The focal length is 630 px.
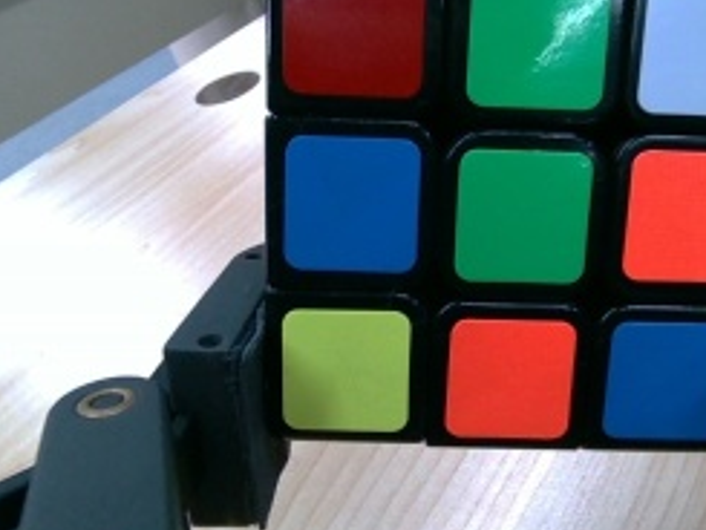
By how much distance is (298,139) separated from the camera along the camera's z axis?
0.076m

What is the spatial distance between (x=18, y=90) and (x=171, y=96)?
1.189 m

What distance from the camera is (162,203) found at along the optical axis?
1.186 ft

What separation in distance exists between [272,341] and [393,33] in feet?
0.135

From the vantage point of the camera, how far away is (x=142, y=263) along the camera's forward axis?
32.1 cm

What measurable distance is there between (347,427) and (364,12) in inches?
2.05

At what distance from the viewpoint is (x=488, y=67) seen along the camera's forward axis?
73 millimetres

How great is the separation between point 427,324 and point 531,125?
0.028 meters

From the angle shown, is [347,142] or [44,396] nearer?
[347,142]

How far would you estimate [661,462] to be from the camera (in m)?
0.165

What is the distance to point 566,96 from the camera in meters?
0.073

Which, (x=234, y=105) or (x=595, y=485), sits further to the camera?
(x=234, y=105)

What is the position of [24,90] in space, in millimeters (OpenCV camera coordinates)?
(-733, -392, 1483)

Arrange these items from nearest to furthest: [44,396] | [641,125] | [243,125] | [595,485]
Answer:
1. [641,125]
2. [595,485]
3. [44,396]
4. [243,125]

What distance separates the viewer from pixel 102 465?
64mm

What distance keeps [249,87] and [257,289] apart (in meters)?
0.393

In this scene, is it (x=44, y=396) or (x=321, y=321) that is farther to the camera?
(x=44, y=396)

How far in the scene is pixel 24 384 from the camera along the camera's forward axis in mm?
276

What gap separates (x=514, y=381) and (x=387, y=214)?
0.027 m

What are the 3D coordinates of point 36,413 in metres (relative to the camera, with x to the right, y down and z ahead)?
(-0.125, 0.059, 0.260)

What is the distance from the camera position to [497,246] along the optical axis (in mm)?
77

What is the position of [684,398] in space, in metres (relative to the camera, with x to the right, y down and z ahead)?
(0.044, 0.018, 0.078)

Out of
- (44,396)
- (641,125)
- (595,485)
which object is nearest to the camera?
(641,125)
